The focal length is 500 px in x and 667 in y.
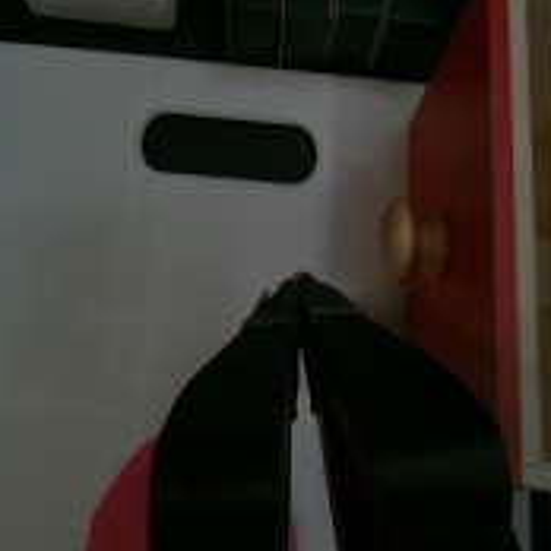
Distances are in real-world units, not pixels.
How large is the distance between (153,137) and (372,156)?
0.103 meters

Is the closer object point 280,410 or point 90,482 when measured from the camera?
point 280,410

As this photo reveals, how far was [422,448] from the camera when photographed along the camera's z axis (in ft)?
0.240

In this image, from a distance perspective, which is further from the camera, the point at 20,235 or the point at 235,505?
the point at 20,235

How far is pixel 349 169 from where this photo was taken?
23.3 cm

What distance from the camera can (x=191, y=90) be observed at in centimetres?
23.5

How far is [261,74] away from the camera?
23.7 cm

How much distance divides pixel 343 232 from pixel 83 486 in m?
0.139

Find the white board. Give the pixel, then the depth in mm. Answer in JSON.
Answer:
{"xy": [58, 318], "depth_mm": 217}

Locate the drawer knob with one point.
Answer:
[422,239]

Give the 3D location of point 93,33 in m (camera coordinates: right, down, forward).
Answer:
(-0.090, -0.089, 0.239)

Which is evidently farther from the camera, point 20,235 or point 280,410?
point 20,235

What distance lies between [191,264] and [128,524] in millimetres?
84

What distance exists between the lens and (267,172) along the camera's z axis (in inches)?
9.10

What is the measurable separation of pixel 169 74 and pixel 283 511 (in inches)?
7.78

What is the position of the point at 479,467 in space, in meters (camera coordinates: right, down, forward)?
(0.029, 0.021, 0.072)

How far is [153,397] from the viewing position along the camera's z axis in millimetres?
214

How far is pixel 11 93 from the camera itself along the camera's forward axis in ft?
0.757

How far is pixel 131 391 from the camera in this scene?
21.4cm
